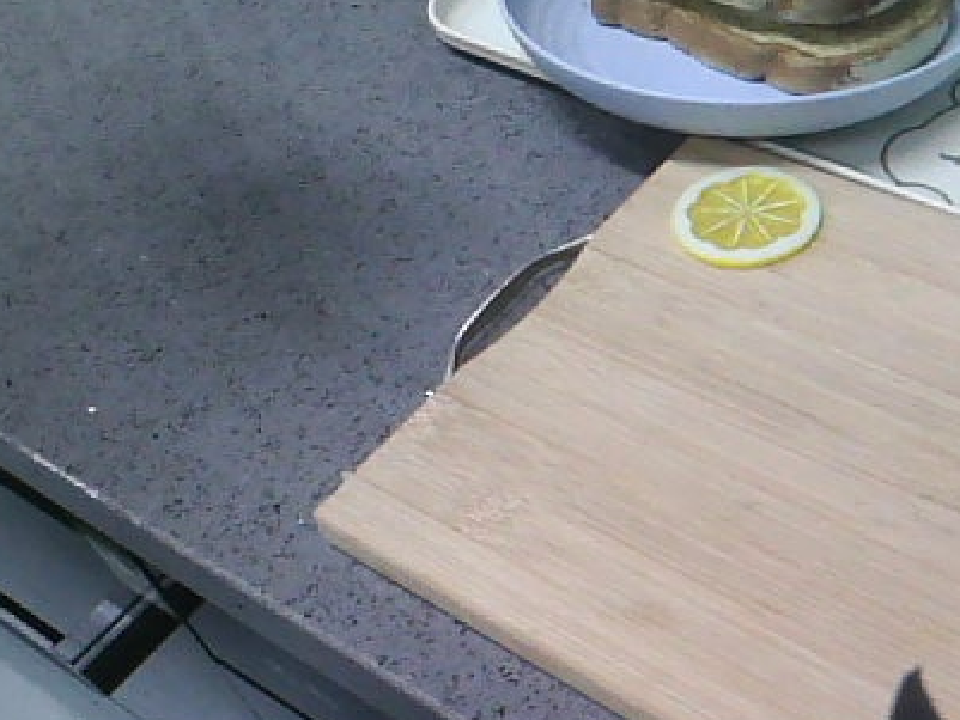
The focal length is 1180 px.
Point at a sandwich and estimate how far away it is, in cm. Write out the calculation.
Location: (810, 20)
Opposite edges: (599, 20), (949, 20)
Apparent size = 949 − 599 = 350 px
Physical size ≈ 15.7 cm
Depth = focal length × physical size ÷ apparent size = 1180 × 15.7 ÷ 350 = 52.9 cm
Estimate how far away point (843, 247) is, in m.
0.45
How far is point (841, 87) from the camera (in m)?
0.50
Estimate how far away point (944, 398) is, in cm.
40.3
